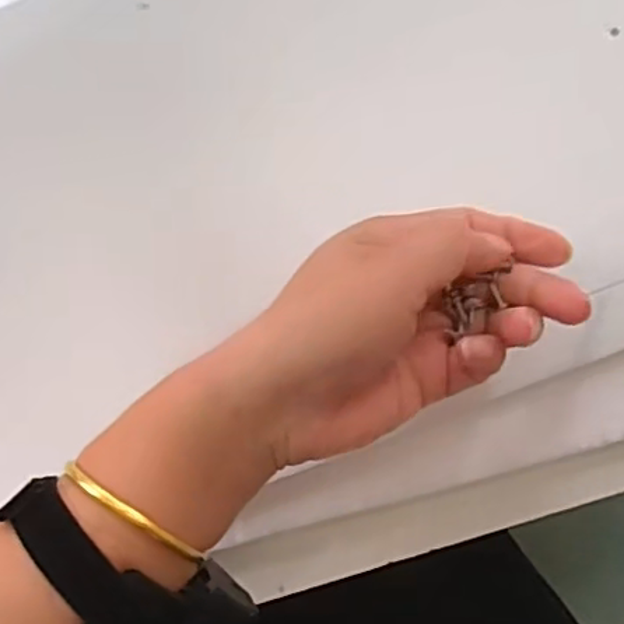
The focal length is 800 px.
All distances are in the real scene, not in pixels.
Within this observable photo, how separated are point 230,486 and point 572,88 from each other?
0.793 ft

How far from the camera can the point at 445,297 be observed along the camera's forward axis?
0.321m

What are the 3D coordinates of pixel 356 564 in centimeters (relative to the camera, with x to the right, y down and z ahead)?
(2.1, 12.5, 38.7)

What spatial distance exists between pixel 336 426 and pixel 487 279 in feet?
0.271

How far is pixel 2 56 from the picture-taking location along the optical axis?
39.0cm

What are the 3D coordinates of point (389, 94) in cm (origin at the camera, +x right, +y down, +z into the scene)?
(3.5, -10.2, 41.7)

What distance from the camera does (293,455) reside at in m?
0.294

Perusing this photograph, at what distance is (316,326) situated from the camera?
0.279 meters

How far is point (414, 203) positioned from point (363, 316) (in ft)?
0.507

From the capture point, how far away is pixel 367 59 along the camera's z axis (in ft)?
1.362

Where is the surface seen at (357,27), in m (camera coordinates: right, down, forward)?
(0.019, -0.132, 0.412)

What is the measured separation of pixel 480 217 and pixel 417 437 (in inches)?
4.13

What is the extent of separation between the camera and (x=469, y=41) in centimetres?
40.8

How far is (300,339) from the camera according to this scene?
27.9 cm

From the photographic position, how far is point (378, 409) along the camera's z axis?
30.6 cm

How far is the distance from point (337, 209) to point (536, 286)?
0.140 meters

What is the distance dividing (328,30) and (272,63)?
0.030 meters

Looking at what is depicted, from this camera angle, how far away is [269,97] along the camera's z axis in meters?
0.418
